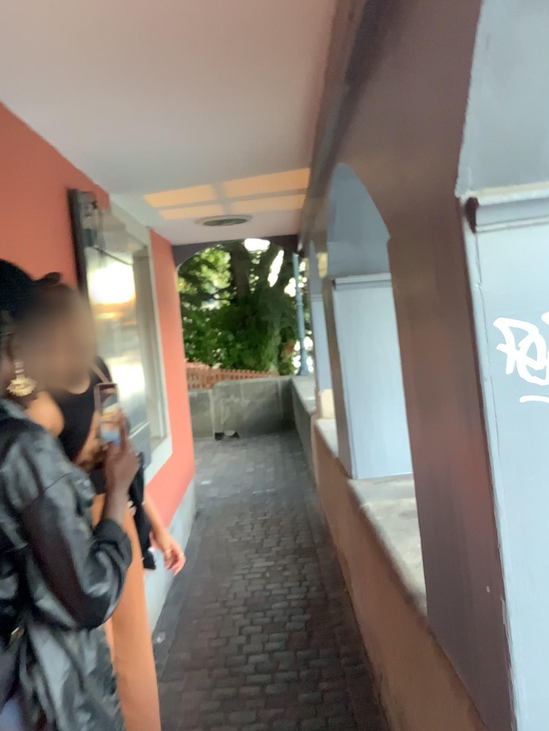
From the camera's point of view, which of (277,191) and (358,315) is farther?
(277,191)

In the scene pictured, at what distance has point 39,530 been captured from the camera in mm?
1101

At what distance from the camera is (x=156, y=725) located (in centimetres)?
259

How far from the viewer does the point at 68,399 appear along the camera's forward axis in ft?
6.04

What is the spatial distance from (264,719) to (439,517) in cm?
160

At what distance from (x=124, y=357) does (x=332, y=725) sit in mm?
2498

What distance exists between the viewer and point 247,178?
3.38m

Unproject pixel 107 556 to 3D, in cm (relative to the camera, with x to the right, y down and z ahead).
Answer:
(-29, 33, 123)

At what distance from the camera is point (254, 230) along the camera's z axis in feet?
15.4

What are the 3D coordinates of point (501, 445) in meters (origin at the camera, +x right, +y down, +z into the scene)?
(0.35, 0.12, 1.09)

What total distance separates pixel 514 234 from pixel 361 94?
2.06ft

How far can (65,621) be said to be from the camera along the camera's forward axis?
116 centimetres

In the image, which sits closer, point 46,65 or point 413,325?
point 413,325

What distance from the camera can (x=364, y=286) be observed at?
10.4 feet

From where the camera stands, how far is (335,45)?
5.66 feet

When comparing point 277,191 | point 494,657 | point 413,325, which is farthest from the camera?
point 277,191

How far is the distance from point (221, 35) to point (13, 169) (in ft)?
2.65

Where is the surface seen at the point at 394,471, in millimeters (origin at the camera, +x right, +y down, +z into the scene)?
(525, 465, 3082)

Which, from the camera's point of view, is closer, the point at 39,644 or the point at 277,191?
the point at 39,644

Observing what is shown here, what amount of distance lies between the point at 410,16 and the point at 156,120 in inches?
52.7

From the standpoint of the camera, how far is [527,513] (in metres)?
1.09

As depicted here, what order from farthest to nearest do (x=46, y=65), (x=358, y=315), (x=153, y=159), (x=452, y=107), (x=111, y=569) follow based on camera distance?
(x=358, y=315) → (x=153, y=159) → (x=46, y=65) → (x=111, y=569) → (x=452, y=107)

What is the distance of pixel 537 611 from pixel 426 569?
516 millimetres
